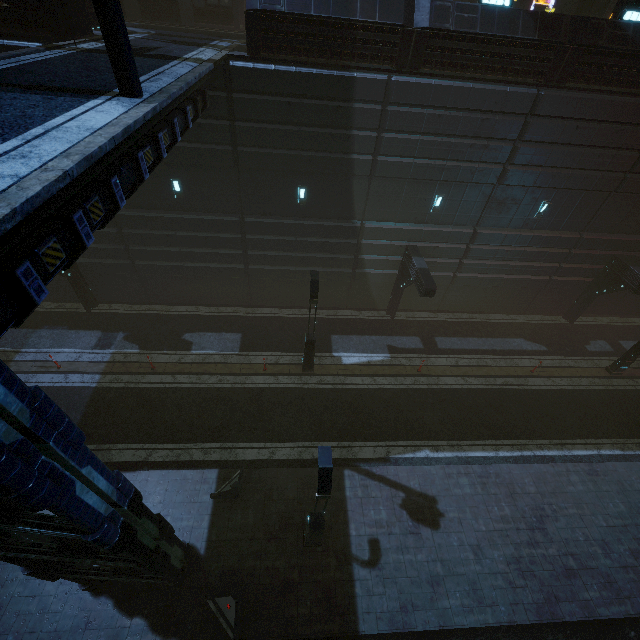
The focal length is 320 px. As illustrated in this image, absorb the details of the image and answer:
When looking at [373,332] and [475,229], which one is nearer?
[475,229]

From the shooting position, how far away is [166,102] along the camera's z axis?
6.27m

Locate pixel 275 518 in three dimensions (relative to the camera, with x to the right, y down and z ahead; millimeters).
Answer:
(-1650, 7361, 11867)

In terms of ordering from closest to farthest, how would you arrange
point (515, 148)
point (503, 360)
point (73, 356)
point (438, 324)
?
point (515, 148)
point (73, 356)
point (503, 360)
point (438, 324)

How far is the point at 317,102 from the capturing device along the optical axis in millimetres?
12391

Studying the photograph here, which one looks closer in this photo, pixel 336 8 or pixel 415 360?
pixel 336 8

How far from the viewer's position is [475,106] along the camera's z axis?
12.7 metres

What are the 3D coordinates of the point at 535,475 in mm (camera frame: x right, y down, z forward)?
(9281, 6697, 13781)

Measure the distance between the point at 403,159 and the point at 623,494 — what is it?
17.1 m

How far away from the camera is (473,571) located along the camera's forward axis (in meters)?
11.2

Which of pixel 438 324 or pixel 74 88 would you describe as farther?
pixel 438 324

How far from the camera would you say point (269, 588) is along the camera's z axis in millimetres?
10445

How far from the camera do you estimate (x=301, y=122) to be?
12812mm

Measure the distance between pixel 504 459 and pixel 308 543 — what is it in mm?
9269

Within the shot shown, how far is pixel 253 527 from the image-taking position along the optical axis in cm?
1161

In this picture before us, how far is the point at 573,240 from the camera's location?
56.9 feet

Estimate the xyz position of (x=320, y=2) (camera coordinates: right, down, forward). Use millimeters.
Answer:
(17, -10953, 11039)

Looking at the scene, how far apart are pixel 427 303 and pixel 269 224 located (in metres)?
11.1

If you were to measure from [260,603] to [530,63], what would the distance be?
21.4 m

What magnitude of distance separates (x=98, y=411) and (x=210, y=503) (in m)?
6.78

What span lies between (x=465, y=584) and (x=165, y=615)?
32.0 feet

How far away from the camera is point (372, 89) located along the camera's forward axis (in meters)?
12.1

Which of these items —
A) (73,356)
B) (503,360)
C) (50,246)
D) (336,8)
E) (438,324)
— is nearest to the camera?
(50,246)
